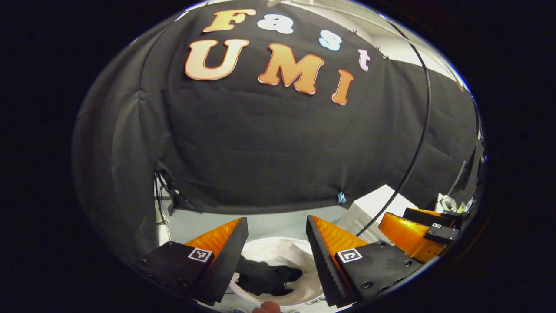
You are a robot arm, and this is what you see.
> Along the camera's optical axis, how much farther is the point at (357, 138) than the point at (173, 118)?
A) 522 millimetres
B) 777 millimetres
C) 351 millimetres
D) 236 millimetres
C) 351 millimetres
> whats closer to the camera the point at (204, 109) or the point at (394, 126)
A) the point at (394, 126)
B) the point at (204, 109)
B) the point at (204, 109)
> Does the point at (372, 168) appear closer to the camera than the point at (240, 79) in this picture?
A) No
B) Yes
A) No
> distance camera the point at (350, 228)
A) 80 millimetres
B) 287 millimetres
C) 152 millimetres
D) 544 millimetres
D) 544 millimetres
